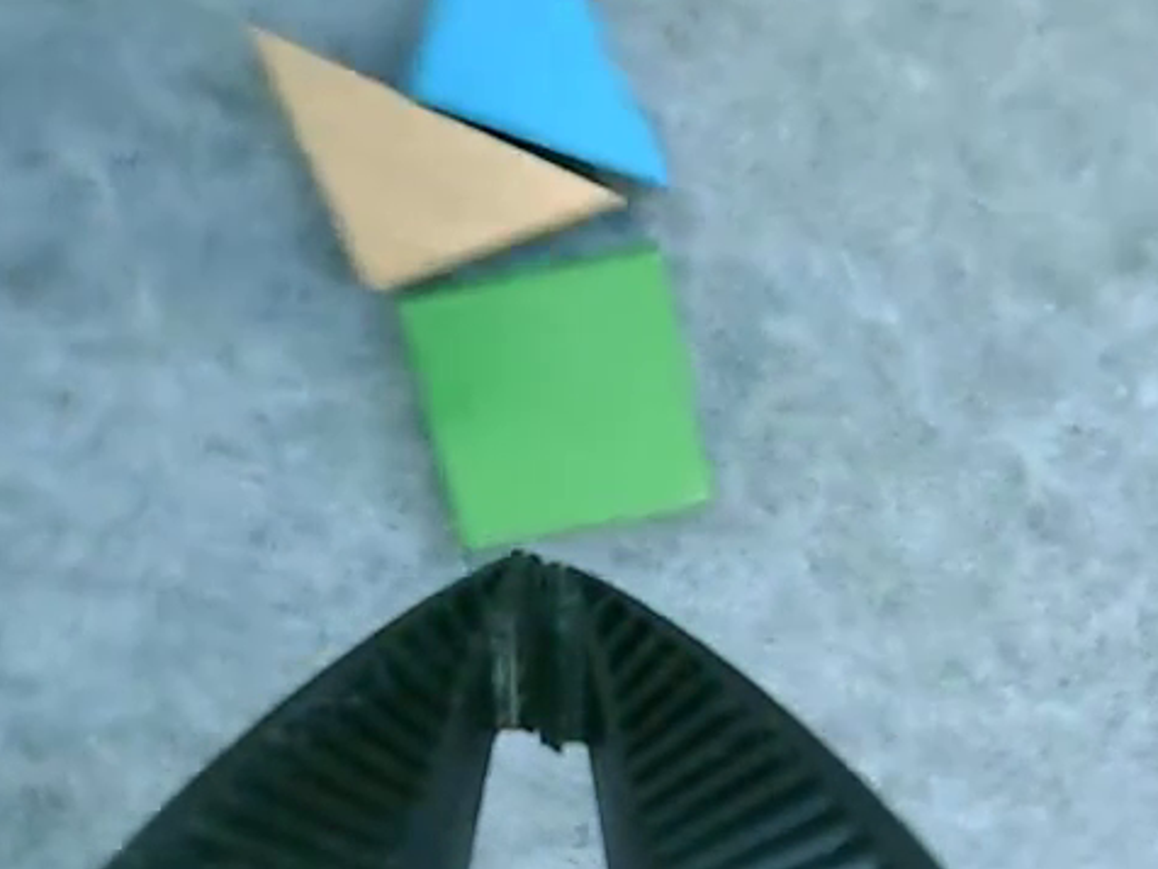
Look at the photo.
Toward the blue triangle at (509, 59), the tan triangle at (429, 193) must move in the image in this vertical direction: up.
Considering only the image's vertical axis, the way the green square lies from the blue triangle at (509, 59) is down.
